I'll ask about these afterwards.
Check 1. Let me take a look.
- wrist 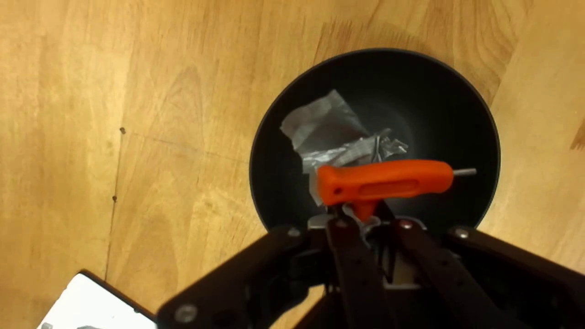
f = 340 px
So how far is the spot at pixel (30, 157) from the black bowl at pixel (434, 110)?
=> The 3D distance between the spot at pixel (30, 157) and the black bowl at pixel (434, 110) comes to 36.2 cm.
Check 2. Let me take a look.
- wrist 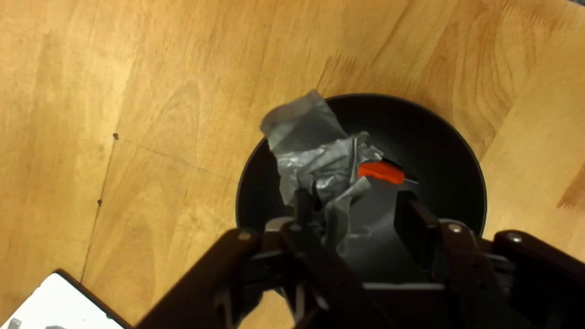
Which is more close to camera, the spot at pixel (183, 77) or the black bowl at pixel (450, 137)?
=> The spot at pixel (183, 77) and the black bowl at pixel (450, 137) differ in depth, and the closer of them is the black bowl at pixel (450, 137).
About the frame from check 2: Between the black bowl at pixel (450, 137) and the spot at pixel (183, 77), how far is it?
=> A string stretched from the spot at pixel (183, 77) to the black bowl at pixel (450, 137) would measure 21.4 cm.
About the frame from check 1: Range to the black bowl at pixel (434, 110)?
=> Along the camera's viewing axis, the black bowl at pixel (434, 110) is 26.5 cm out.
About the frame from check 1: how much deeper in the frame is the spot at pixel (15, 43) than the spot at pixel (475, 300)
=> How much farther the spot at pixel (15, 43) is than the spot at pixel (475, 300) from the camera: 20.5 cm.
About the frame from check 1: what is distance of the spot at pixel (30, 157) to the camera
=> The spot at pixel (30, 157) sits 31.4 cm from the camera.
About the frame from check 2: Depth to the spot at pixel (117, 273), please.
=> Relative to the camera, the spot at pixel (117, 273) sits at a depth of 33.9 cm.
